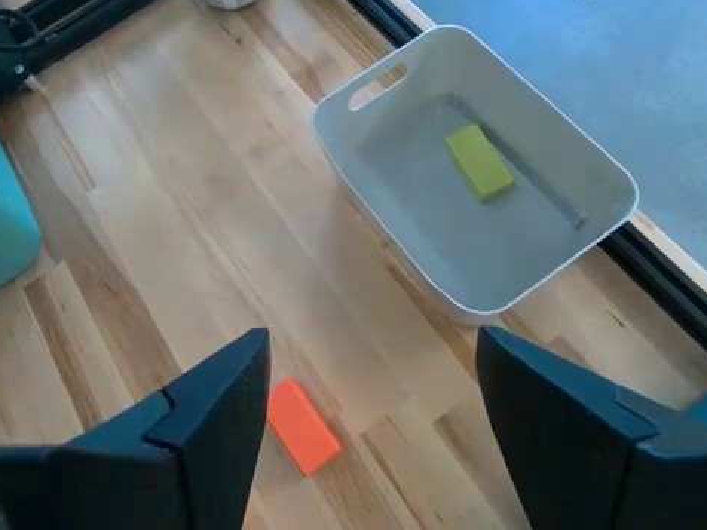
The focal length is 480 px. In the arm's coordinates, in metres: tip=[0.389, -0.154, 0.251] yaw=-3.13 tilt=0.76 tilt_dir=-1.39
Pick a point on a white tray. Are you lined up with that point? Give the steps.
White tray: at (428, 207)
Spot straight below the gripper: (407, 424)
Offset right in the image ≈ 0.027 m
Offset up in the image ≈ 0.170 m
Image right, in the arm's axes = (cos(yaw), sin(yaw)) = (cos(-3.13), sin(-3.13)) = (-1.000, -0.012)
Image up, in the arm's axes = (-sin(yaw), cos(yaw)) = (0.012, -1.000)
Move = offset right × image right + offset up × image up = 0.027 × (-1.000, -0.012) + 0.170 × (0.012, -1.000) = (-0.025, -0.170) m
Goal = tip + move = (0.389, -0.154) + (-0.025, -0.170) = (0.364, -0.324) m
Distance to move = √((-0.025)² + (-0.170)²) = 0.172 m
Lined up (within 0.02 m)? 0.172 ≥ 0.02, so no
